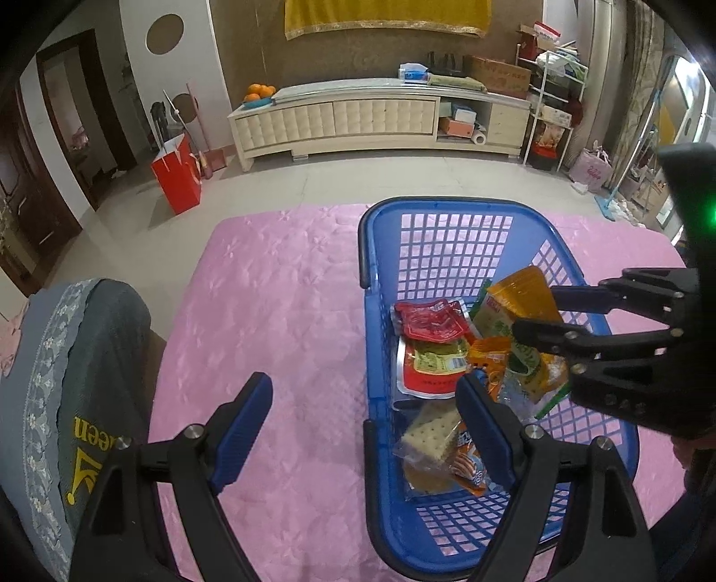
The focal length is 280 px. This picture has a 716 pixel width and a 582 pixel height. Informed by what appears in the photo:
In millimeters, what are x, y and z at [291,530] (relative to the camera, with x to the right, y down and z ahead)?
(-61, 200, 170)

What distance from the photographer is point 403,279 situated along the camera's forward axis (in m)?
0.28

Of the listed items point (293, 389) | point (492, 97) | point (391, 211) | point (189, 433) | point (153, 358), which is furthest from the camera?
point (492, 97)

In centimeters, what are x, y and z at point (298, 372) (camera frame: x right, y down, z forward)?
(-6.3, 7.1, 26.0)

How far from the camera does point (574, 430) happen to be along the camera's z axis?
0.483 feet

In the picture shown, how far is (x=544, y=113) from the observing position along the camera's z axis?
3.262ft

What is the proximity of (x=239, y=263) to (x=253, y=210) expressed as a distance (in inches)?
36.31

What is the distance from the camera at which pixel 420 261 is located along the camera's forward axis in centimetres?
25.9

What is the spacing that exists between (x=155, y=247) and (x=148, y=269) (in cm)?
15.0

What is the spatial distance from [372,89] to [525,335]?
1.38 metres

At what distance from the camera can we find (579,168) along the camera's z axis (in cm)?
114.9

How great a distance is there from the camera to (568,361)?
0.10 m

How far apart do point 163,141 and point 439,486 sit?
210.7cm

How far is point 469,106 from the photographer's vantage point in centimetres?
115.0

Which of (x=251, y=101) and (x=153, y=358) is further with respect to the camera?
(x=251, y=101)

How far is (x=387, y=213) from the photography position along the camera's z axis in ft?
0.70

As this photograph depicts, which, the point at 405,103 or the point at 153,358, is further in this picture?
the point at 405,103

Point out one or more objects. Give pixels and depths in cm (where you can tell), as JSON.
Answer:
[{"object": "counter", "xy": [291, 291], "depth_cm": 31.7}, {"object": "red packet", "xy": [432, 320], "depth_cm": 25.8}, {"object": "grey embroidered cover", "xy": [45, 380]}, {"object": "blue plastic basket", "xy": [447, 215], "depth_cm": 22.0}]
